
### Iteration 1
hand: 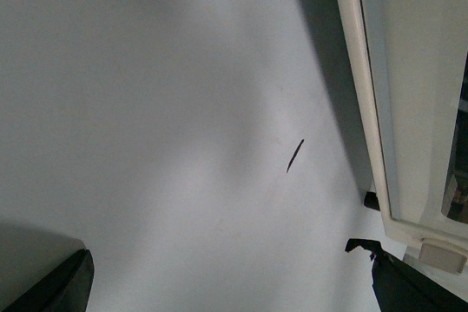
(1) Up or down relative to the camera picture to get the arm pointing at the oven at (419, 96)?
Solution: Up.

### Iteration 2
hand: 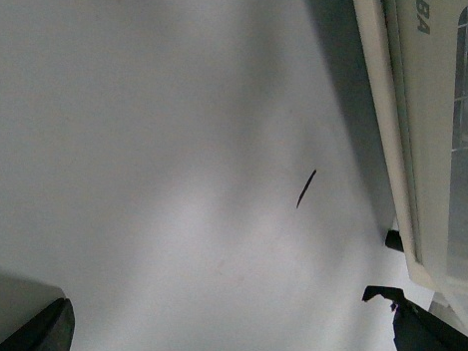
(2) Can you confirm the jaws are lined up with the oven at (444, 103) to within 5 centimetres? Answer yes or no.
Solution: No.
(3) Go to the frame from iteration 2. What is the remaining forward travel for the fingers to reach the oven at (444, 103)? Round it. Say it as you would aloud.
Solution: Seven centimetres.
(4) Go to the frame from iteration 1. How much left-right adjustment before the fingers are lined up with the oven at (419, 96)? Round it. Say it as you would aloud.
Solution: Nine centimetres to the right.
